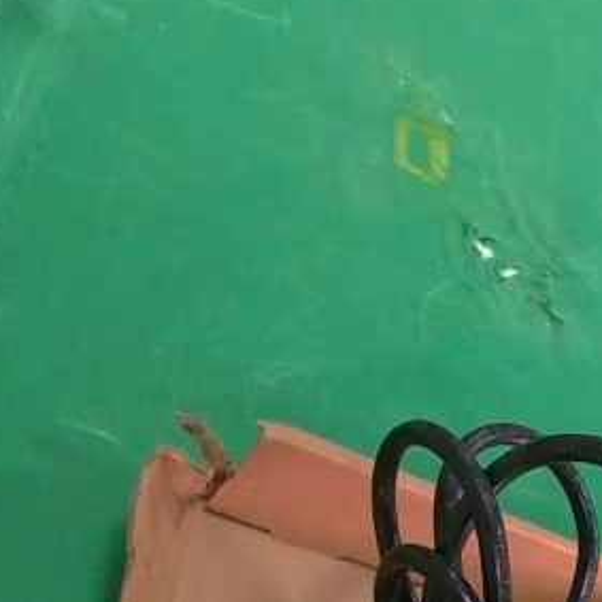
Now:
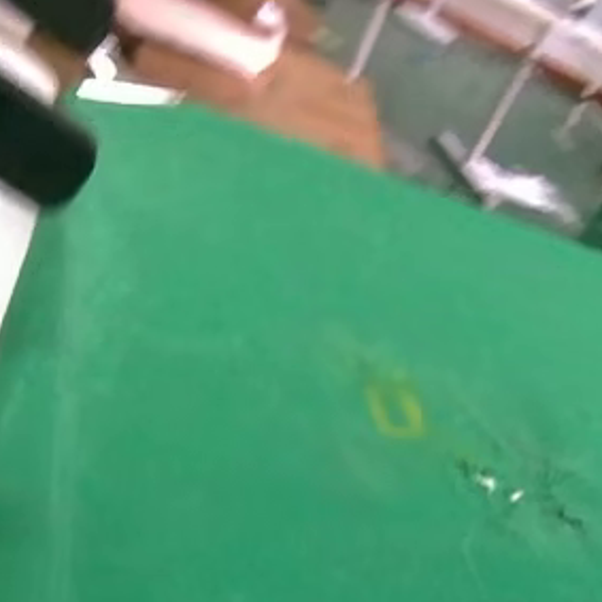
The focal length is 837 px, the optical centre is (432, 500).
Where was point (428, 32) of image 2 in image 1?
out of view
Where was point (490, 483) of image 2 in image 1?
[485, 252]
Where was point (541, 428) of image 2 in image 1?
[571, 221]
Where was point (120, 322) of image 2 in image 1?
out of view
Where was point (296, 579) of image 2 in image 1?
[240, 262]
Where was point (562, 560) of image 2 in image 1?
[522, 346]
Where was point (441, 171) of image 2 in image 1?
out of view
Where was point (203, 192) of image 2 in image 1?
out of view
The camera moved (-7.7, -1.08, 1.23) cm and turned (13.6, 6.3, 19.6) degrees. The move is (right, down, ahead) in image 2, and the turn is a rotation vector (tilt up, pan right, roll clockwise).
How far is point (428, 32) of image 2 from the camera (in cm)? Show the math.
Same point in image 1: out of view, so can't triangulate
Depth by eye: about 441.3 cm
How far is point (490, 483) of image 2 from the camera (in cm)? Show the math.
Same point in image 1: (485, 252)
Lens distortion: small
With the camera's turn undone = (485, 252) rotated by (-13.6, -6.3, -19.6) degrees = (344, 466)
Disparity in x = 344 - 490 = -146 px
Pixels from centre = 344 - 432 = -88 px
Depth = (focal length * move right - pixels from centre * move ahead) / disparity = (837 * (-7.7) - (-88) * 1.23) / (-146) = (-6444.9 - (-108.24)) / (-146) = -6336.66 / (-146) = 43.4 cm
